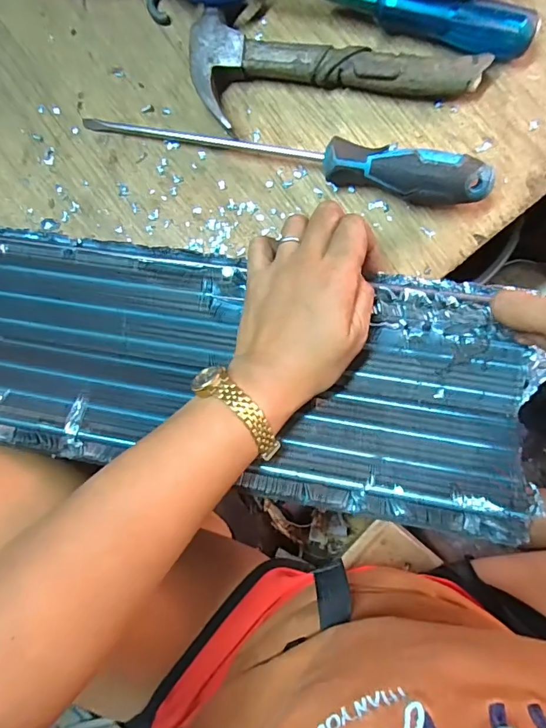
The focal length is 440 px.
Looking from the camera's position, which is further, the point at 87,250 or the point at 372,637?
the point at 87,250

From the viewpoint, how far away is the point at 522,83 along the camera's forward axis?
0.985ft

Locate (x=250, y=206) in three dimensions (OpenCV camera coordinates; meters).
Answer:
(-0.017, -0.121, 0.337)

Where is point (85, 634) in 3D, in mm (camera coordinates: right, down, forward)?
(-86, 125, 202)

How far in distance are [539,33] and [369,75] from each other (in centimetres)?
11.9

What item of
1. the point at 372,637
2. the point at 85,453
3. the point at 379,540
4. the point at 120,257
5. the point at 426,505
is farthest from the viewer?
the point at 379,540

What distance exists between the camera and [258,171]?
33.3 cm

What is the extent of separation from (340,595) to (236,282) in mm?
233

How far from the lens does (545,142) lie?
301 mm

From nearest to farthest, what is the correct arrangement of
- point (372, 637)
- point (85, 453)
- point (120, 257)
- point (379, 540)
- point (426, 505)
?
point (372, 637), point (426, 505), point (85, 453), point (120, 257), point (379, 540)

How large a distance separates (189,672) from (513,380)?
1.082ft

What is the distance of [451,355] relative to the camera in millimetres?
299

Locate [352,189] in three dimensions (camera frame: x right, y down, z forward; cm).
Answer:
(5.8, -12.9, 32.4)

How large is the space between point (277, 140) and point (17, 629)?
1.095ft

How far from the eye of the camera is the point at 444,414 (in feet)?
0.98

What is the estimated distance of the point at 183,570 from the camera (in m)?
0.39

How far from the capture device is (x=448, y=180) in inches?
11.09

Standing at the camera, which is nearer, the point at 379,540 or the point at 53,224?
the point at 53,224

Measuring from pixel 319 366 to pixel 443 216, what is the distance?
0.15 m

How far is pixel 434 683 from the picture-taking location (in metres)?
0.18

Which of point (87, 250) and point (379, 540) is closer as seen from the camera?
point (87, 250)

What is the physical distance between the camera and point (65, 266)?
335mm

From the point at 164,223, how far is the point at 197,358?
0.378ft
